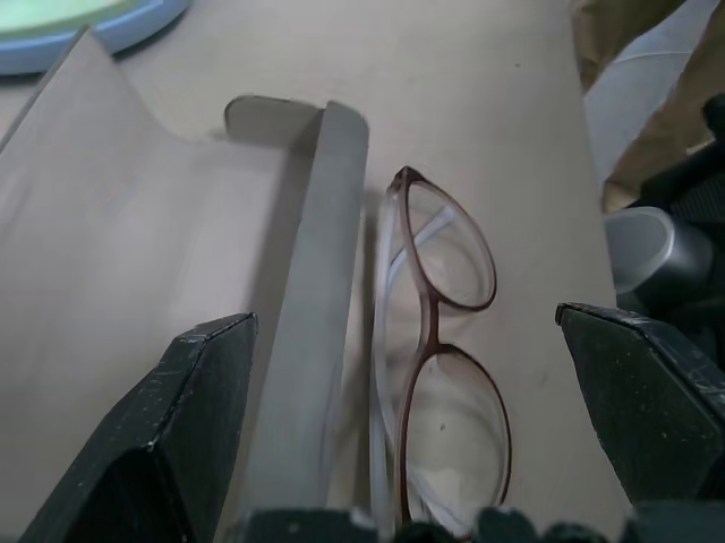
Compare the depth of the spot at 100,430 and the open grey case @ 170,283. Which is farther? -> The open grey case @ 170,283.
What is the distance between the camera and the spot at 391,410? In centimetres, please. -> About 12.7 cm.
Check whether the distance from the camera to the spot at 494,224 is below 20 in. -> Yes.
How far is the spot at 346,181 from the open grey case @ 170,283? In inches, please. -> About 2.7 in.
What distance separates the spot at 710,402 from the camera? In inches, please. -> About 2.4 in.
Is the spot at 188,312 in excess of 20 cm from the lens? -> No.
